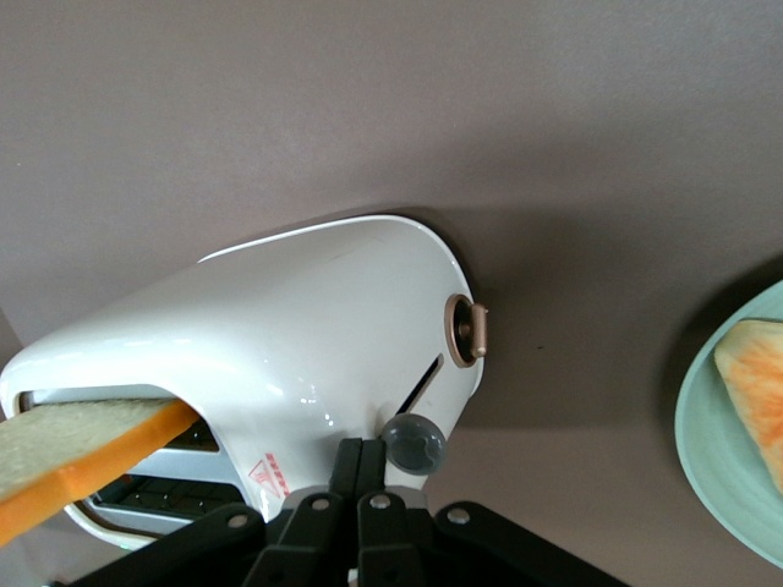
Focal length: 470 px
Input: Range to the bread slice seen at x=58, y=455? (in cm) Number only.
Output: 17.4
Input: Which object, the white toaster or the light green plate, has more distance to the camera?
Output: light green plate
